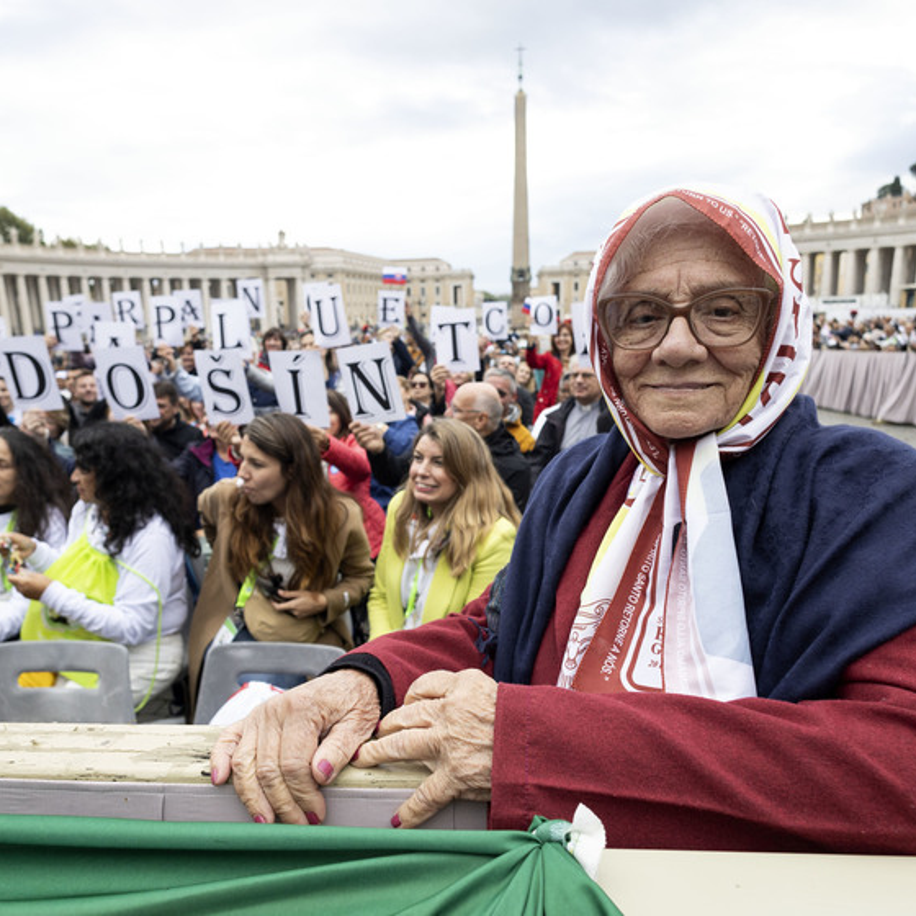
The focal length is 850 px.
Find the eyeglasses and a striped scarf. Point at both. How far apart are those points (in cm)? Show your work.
Eyeglasses: pixel (697, 313), depth ~ 74.2 cm
Striped scarf: pixel (686, 498), depth ~ 71.8 cm
Offset across the image ~ 16.1 cm
Depth offset = 74.2 - 71.8 = 2.4 cm
Straight-line distance = sqrt(offset across the image**2 + depth offset**2) = sqrt(16.1**2 + 2.4**2) = 16.3 cm
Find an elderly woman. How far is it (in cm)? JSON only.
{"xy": [697, 602], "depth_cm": 69.1}
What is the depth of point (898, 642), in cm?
61.5
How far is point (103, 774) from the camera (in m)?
0.664
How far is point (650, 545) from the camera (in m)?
0.773
